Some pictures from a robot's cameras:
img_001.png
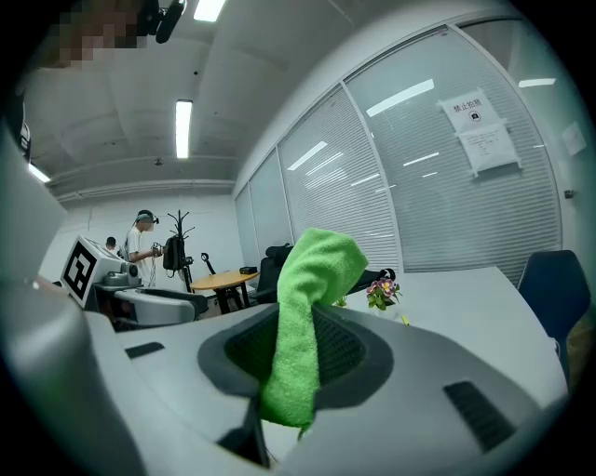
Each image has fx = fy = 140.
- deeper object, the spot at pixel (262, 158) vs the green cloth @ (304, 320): spot at pixel (262, 158)
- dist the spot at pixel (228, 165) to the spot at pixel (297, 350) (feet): 13.5
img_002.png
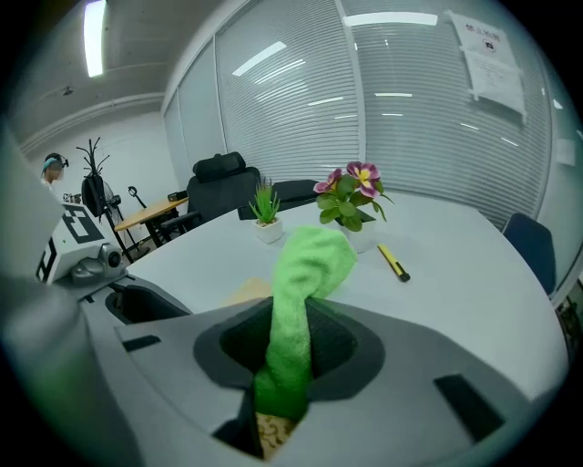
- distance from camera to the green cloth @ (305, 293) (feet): 0.3
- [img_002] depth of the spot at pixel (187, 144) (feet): 4.7
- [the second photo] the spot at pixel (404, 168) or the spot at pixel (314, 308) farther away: spot at pixel (404, 168)
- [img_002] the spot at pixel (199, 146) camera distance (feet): 4.2
